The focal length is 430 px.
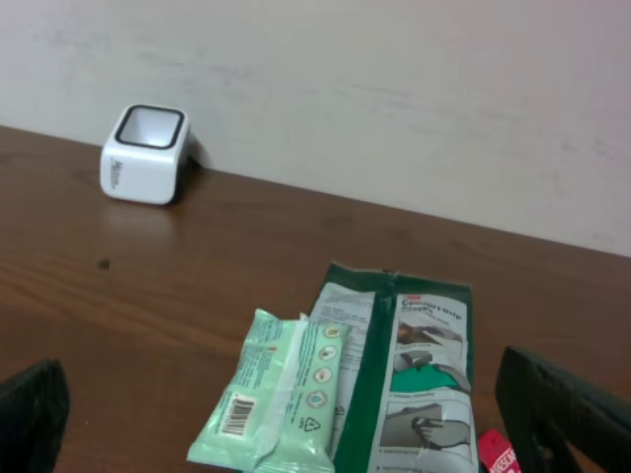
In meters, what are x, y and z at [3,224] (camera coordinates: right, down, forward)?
(-0.319, -0.013, 0.404)

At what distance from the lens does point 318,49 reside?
1.749 ft

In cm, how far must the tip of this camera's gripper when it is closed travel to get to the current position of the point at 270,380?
19.4

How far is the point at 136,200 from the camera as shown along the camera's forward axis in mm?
493

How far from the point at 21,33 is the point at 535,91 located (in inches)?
26.71

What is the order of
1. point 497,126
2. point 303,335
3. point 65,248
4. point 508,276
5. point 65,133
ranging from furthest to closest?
point 65,133
point 497,126
point 508,276
point 65,248
point 303,335

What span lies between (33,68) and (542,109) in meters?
0.687

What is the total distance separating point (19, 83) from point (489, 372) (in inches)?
27.74

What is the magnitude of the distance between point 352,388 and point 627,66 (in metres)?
0.501

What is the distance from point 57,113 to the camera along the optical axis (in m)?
0.601

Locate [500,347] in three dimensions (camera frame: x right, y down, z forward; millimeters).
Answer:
(166, 101, 404)

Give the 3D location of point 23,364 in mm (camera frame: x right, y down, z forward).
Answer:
(-202, 89, 275)

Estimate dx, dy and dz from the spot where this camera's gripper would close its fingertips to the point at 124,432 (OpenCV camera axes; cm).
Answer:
(-10.8, 8.7, 15.7)

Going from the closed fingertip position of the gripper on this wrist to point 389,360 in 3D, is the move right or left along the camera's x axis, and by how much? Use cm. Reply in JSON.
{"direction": "right", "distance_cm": 6.3}

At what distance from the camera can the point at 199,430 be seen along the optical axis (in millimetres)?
266

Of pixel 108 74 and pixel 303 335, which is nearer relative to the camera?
pixel 303 335

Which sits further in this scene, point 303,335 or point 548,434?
point 303,335

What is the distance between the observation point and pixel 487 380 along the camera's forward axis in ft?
1.190

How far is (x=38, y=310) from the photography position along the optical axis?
31.8 cm

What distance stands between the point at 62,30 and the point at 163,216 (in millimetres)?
309

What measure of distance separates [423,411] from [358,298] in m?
0.140

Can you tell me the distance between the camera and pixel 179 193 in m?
0.538

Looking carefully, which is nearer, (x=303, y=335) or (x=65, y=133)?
(x=303, y=335)

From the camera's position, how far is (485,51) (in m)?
0.523

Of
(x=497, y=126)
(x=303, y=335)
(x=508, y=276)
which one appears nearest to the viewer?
(x=303, y=335)

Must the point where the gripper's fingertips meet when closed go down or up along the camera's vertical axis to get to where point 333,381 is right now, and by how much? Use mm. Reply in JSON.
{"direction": "down", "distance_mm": 57}

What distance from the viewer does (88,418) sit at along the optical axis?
25.4cm
